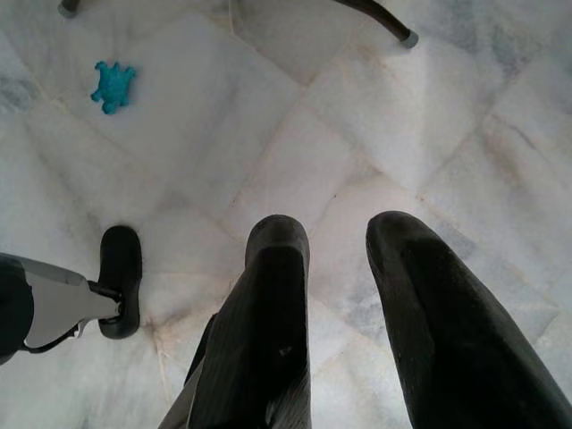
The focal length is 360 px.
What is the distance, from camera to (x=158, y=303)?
642 mm

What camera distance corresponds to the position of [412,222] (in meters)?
0.100

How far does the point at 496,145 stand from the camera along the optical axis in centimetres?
65.0

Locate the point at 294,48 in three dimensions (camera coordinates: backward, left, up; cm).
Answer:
(-64.7, -1.4, 28.9)

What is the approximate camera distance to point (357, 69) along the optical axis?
648 mm

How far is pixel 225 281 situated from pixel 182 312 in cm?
9.4

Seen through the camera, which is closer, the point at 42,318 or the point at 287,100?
the point at 42,318

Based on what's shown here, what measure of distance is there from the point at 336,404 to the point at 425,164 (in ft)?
1.497

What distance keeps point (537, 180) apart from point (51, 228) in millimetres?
880

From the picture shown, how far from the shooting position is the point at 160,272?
25.34 inches

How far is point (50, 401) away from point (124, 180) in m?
0.409

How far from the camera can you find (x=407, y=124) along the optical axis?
0.649 metres

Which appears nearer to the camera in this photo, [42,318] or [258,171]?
[42,318]

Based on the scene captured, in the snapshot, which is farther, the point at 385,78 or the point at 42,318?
the point at 385,78

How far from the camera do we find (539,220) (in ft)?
2.130

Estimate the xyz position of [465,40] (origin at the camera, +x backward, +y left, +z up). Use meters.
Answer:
(-0.646, -0.320, 0.304)

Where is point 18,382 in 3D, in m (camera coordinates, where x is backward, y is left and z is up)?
(-0.637, 0.473, -0.303)

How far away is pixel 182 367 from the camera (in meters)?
0.636

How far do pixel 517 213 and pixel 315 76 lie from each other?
438mm

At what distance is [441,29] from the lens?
2.120 ft

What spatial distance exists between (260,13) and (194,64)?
0.149 m
